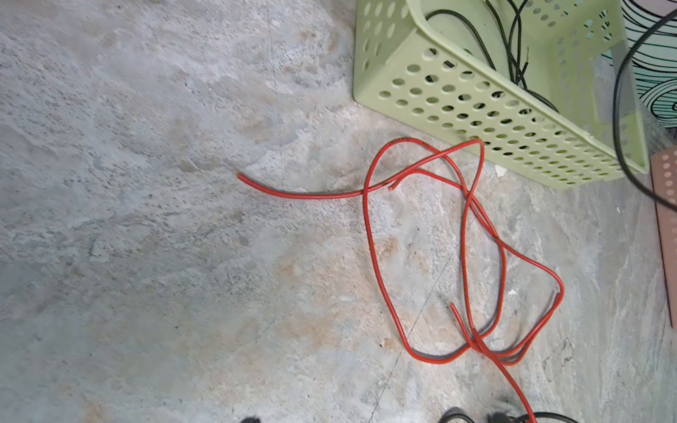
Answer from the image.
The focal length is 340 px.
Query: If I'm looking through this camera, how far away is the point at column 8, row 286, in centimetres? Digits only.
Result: 15.0
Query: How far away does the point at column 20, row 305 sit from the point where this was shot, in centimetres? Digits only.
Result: 15.0
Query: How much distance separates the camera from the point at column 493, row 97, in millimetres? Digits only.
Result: 223
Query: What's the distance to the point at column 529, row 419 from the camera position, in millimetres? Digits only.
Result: 245
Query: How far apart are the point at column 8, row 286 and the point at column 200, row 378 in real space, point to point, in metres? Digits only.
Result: 0.083
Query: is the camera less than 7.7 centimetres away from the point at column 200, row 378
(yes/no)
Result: no
